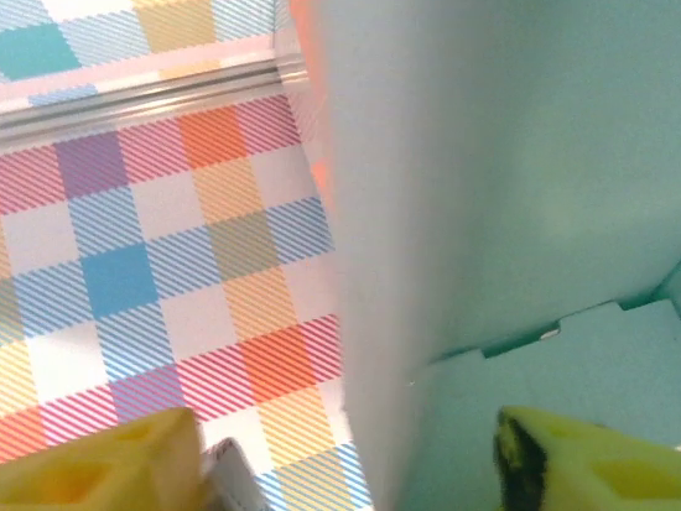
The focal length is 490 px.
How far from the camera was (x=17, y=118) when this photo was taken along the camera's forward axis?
0.664m

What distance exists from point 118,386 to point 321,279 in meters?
0.308

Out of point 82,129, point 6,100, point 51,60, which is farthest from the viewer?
point 82,129

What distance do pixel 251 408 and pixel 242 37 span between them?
50.9cm

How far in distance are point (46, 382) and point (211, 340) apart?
214 millimetres

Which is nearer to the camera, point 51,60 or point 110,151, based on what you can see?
point 51,60

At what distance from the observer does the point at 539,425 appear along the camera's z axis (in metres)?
0.080

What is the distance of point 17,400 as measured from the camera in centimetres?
62.0

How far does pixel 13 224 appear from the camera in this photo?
66.1 cm

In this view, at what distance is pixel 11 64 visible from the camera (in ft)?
1.898

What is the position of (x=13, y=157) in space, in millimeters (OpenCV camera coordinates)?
(-462, -138, 677)

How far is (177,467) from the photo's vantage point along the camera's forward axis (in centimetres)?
8.2

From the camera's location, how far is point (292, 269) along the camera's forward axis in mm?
707

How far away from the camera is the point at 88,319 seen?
0.652 metres

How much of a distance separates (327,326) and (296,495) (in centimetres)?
22.8

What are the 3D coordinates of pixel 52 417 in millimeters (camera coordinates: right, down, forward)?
(-370, 209, 623)
